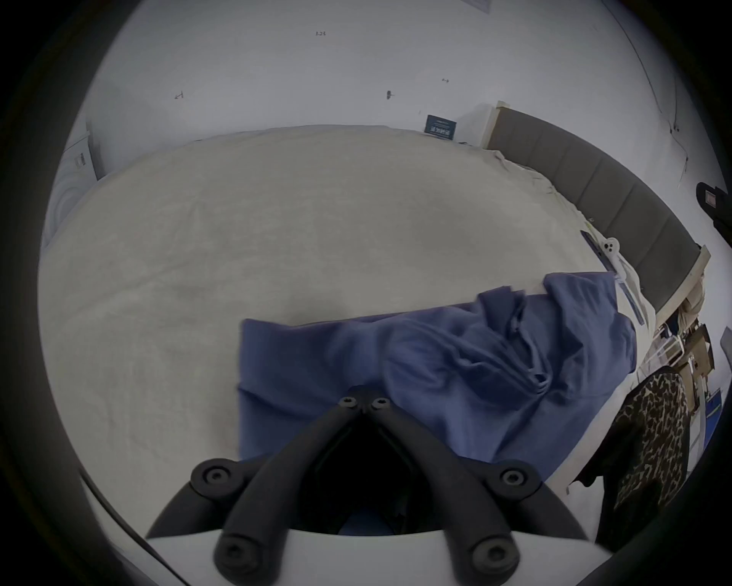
Euclidean the point at column 204, row 220–the point at column 232, row 412 (cm) = 22
camera-to-point at column 204, row 220 distance (cm) = 20
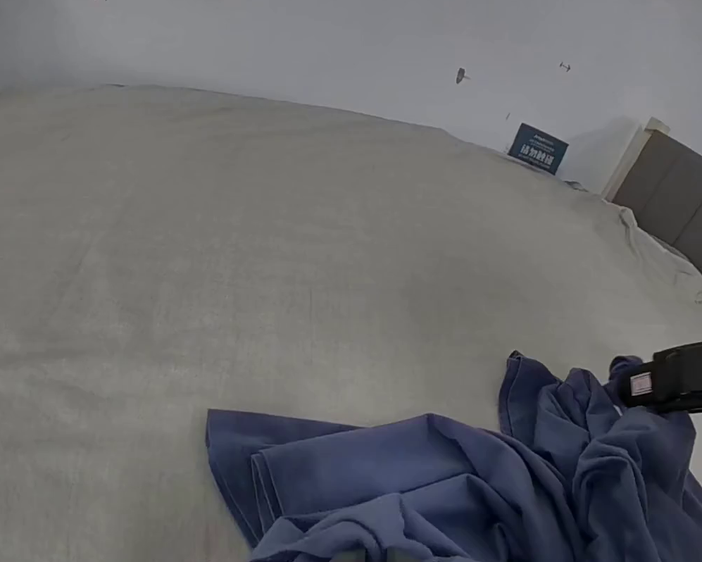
Euclidean the point at column 320, row 356–the point at column 613, row 163 (cm) = 131
camera-to-point at column 385, row 66 distance (cm) = 98
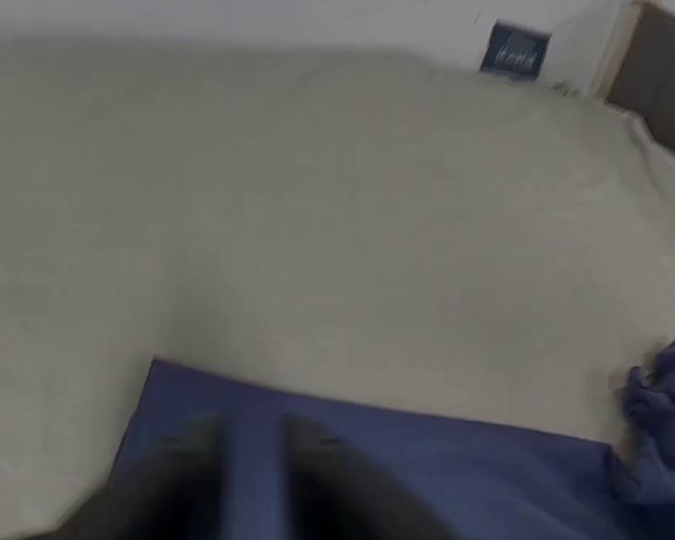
Euclidean the point at column 259, row 371–the point at column 433, row 32 (cm) = 87
camera-to-point at column 259, row 371 distance (cm) = 30
